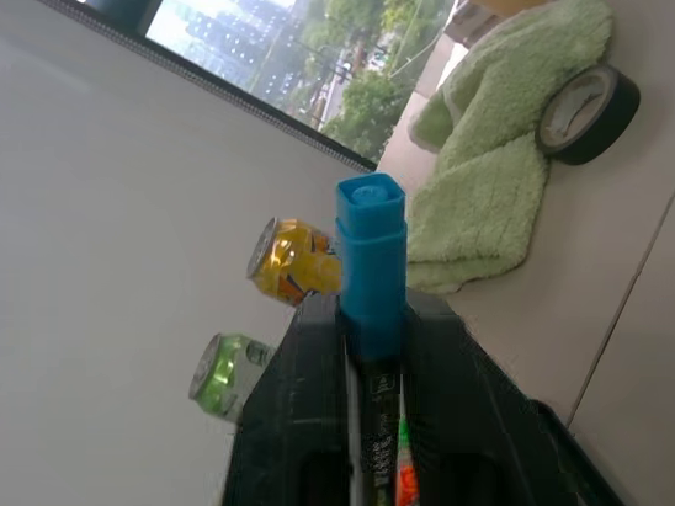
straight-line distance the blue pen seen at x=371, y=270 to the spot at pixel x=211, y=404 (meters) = 0.29
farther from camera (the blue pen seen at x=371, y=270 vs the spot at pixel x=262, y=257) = spot at pixel x=262, y=257
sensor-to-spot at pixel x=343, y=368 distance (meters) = 0.07
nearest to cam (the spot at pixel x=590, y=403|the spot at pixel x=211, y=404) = spot at pixel x=590, y=403
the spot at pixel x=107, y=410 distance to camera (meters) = 0.61
